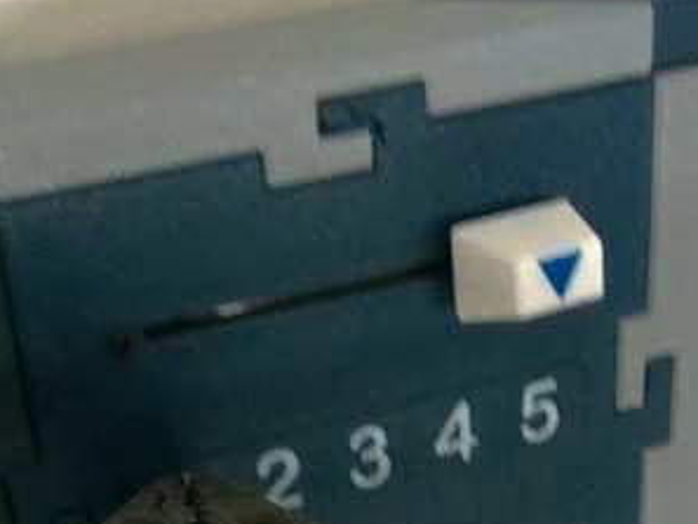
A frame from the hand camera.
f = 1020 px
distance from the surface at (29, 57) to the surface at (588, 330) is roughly twelve centimetres
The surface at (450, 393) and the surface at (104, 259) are six centimetres apart.
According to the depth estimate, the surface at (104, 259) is thirteen centimetres from the camera.
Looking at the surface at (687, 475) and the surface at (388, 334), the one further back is the surface at (687, 475).
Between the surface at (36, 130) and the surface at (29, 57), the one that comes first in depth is the surface at (36, 130).
